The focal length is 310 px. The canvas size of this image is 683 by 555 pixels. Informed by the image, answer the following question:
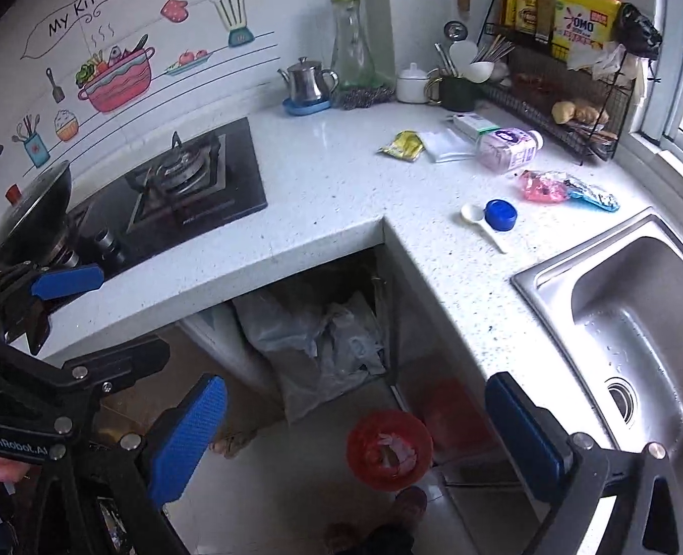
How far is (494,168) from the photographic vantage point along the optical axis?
416 mm

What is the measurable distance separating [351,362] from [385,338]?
7.98 inches

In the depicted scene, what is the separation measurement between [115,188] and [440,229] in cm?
76.0

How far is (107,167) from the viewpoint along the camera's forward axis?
25.37 inches

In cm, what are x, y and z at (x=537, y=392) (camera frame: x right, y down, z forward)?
(17.5, 10.3, 22.2)

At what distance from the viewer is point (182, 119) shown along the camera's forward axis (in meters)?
0.664

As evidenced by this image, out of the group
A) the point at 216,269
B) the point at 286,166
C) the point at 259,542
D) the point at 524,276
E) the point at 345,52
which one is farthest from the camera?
the point at 259,542

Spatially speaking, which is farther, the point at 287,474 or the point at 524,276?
the point at 287,474

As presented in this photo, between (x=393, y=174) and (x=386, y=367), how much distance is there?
23.47 inches

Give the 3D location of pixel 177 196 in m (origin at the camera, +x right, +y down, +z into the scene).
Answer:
(-0.299, -0.148, 0.489)

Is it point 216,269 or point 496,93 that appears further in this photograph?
point 496,93

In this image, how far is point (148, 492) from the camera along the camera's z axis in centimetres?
4.9

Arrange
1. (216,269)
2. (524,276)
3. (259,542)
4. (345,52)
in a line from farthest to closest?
(259,542) > (345,52) > (216,269) > (524,276)

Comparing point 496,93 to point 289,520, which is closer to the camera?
point 496,93

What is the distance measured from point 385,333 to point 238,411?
503mm

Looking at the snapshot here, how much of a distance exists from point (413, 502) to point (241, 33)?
4.528 feet

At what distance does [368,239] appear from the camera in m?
0.408

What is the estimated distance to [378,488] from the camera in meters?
0.708

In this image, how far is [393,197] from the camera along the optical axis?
1.335 feet

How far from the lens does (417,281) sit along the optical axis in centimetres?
33.7

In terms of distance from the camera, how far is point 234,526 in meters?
0.767

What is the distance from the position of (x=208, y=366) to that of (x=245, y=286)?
28.3 cm

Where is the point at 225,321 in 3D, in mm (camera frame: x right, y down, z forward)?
(-266, 99, 663)
